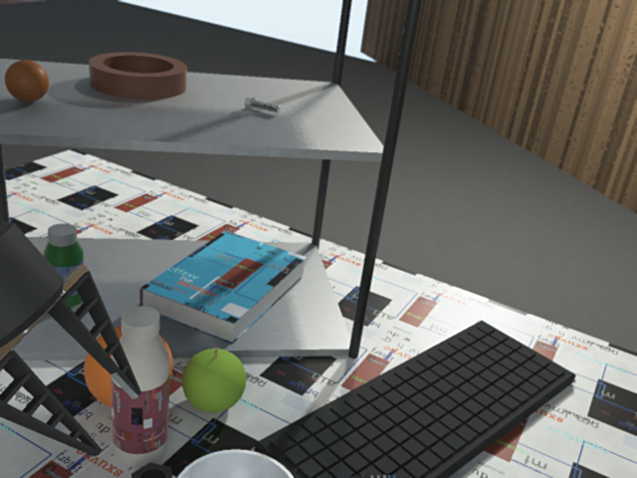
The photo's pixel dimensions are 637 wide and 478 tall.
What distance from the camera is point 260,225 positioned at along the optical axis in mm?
1035

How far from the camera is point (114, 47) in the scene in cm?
448.8

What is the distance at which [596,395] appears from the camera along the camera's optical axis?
76.0cm

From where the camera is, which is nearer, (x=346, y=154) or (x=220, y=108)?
(x=346, y=154)

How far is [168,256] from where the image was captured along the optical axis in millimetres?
901

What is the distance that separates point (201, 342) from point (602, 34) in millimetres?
2892

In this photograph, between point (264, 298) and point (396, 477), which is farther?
point (264, 298)

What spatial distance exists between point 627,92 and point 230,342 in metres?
2.733

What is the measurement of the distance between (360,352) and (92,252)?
1.234 ft

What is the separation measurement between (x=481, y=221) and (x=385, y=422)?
2125 mm

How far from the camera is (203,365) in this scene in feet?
2.100

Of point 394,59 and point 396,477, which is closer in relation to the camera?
point 396,477

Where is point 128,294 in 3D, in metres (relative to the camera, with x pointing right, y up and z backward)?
(-0.226, -0.066, -0.811)

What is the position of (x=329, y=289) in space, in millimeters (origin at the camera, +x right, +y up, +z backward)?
(15, -65, -876)

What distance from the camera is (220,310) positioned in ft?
2.478

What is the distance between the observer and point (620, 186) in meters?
3.024

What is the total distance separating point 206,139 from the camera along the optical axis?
63.4 centimetres
